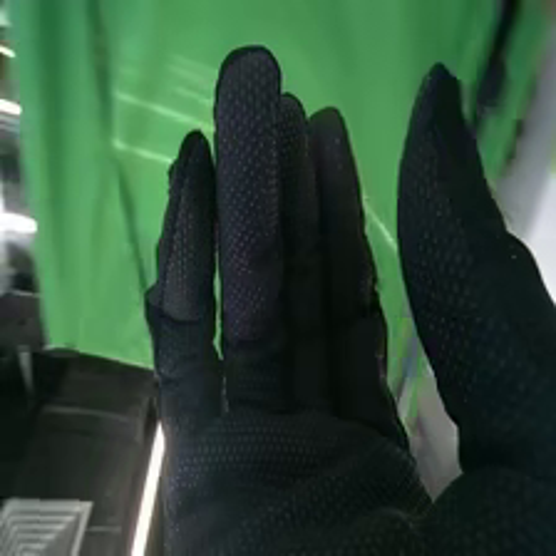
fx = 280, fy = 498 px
Please identify which of the point at 73,187 and the point at 33,517 is nearest the camera.

the point at 73,187

If I'm looking through this camera, how far away is the point at 415,78?

109 cm

Depth comparison between the point at 135,510 and the point at 105,38: which is farther?

the point at 135,510

Checking: how far is the point at 137,165 from my camera right now?

109 cm

Estimate the camera's range to the point at 333,58.

106 cm

distance from the point at 73,187 to the point at 415,78?

137 cm

